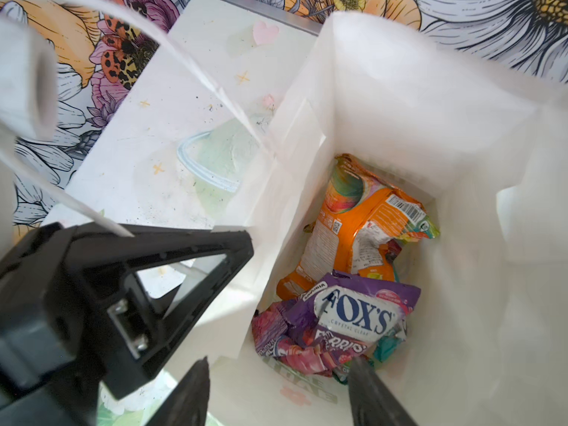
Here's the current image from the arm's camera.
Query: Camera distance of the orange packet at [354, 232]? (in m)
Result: 0.237
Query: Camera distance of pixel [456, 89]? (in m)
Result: 0.139
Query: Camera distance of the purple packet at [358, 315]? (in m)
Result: 0.201
